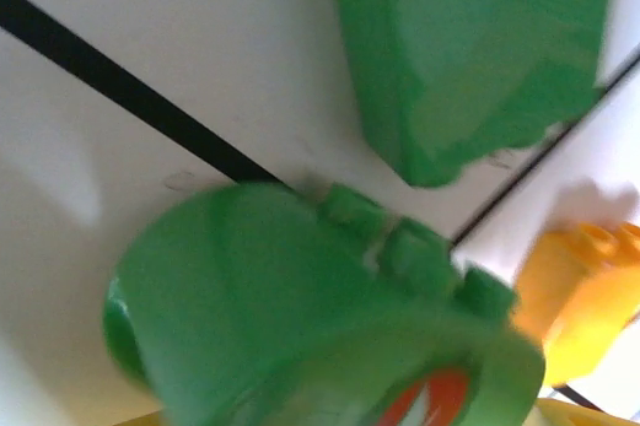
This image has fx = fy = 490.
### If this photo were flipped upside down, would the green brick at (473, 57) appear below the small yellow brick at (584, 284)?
yes

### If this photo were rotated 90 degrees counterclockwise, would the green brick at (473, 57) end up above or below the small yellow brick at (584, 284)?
below

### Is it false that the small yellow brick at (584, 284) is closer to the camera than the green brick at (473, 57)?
yes

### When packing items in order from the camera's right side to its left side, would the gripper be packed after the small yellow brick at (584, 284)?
yes

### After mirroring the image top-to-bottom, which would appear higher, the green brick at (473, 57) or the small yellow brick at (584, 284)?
the small yellow brick

